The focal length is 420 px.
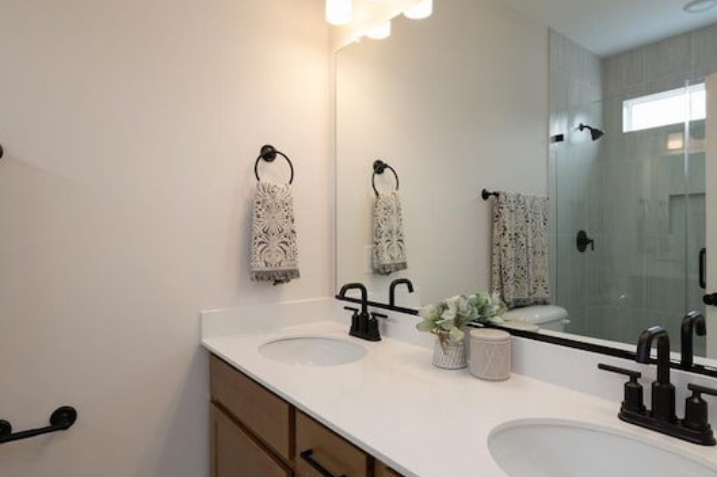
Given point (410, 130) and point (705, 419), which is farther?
point (410, 130)

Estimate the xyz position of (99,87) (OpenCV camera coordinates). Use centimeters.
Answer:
(-79, -46, 127)

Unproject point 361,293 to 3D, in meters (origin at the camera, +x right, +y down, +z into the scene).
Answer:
(0.01, 0.22, 1.65)

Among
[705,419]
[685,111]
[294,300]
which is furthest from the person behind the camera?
[294,300]

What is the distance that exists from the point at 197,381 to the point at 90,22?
1194mm

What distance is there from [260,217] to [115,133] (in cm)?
52

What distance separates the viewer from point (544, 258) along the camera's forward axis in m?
1.15

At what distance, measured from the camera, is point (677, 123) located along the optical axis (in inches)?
36.0

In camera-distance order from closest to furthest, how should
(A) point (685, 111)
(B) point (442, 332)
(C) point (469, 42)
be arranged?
1. (A) point (685, 111)
2. (B) point (442, 332)
3. (C) point (469, 42)

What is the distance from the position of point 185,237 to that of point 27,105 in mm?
559

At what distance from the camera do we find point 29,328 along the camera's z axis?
116cm

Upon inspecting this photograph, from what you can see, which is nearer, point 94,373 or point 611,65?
point 611,65

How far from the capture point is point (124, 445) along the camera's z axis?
4.26 ft

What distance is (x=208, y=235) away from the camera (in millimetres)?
1464

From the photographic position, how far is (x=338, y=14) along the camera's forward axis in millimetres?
1606

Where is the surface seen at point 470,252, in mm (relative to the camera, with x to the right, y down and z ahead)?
(362, 47, 1349)

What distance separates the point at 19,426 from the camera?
1.14 meters

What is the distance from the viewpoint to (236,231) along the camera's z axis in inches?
60.1

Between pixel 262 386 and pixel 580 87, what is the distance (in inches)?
44.7

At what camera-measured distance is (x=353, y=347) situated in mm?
1433

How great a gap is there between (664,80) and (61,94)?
1.56 metres

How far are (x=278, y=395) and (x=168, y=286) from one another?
2.01 feet

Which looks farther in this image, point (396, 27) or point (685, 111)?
point (396, 27)
